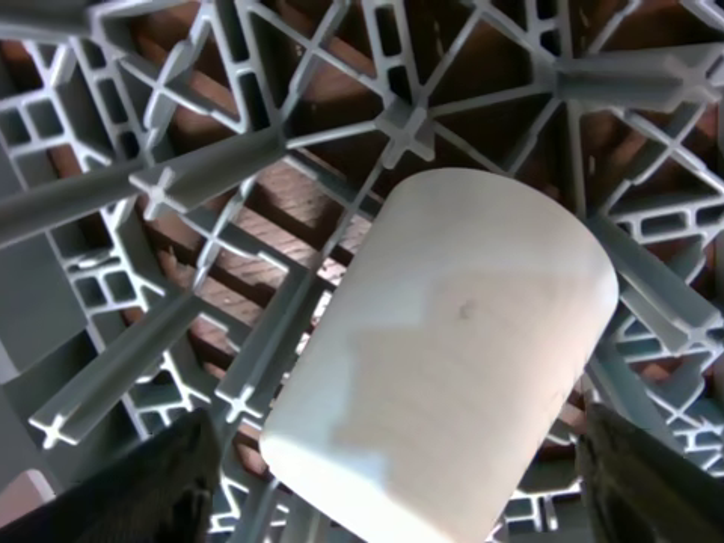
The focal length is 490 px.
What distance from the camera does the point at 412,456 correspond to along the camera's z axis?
97 millimetres

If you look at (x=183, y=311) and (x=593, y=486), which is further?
(x=183, y=311)

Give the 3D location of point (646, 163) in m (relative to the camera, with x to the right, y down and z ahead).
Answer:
(0.096, -0.036, 0.159)

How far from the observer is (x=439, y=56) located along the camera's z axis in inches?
6.63

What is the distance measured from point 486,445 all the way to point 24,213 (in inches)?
5.07

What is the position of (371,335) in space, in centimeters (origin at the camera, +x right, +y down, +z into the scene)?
(0.2, 1.4, 10.8)

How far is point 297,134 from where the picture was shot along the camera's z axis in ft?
0.595

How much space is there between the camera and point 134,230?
0.206 metres

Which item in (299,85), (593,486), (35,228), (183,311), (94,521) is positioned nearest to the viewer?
(94,521)

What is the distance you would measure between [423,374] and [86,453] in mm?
175

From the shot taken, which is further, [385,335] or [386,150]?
[386,150]

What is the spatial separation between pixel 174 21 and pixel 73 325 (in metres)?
0.124

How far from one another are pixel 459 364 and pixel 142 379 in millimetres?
160

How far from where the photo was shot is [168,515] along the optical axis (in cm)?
8.0

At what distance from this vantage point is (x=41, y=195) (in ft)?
0.456

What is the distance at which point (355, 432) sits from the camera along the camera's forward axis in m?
0.099

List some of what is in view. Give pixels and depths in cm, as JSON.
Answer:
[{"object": "rack", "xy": [64, 213], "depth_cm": 14.4}, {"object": "cup", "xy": [439, 347], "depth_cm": 10.3}]

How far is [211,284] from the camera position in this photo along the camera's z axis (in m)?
0.219
